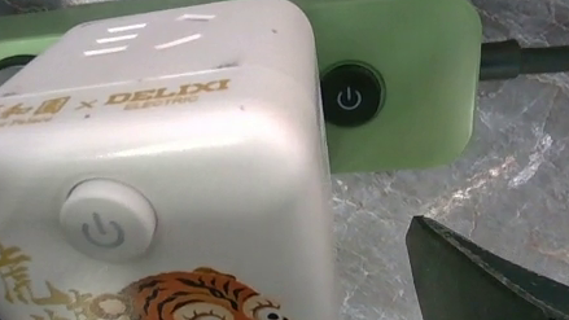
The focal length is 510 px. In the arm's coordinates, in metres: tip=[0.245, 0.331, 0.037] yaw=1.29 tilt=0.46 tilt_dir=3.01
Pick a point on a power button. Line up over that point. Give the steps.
Power button: at (353, 86)
Going straight down, the gripper lands at: (270, 190)
Error right in the image ≈ 0.022 m
Error up in the image ≈ 0.045 m
Image right, in the arm's axes = (cos(yaw), sin(yaw)) = (cos(1.29), sin(1.29)) = (0.277, 0.961)
Image up, in the arm's axes = (-sin(yaw), cos(yaw)) = (-0.961, 0.277)
Move = error right · image right + error up · image up = 0.022 · (0.277, 0.961) + 0.045 · (-0.961, 0.277) = (-0.037, 0.034) m
Goal = tip + move = (0.245, 0.331) + (-0.037, 0.034) = (0.208, 0.365) m
Distance to move = √((-0.037)² + 0.034²) = 0.050 m
Lined up already (within 0.02 m)? 0.050 ≥ 0.02, so no
